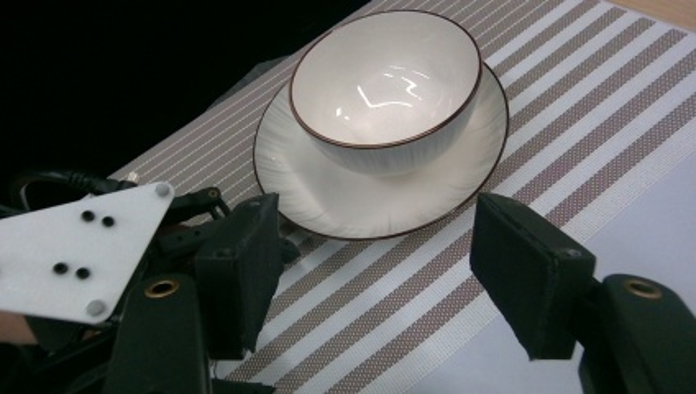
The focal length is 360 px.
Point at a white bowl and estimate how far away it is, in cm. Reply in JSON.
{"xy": [384, 79], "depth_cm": 25.0}
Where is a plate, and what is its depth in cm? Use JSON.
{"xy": [343, 204], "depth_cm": 25.4}
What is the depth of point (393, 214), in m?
0.237
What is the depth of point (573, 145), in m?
0.237
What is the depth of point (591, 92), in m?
0.253
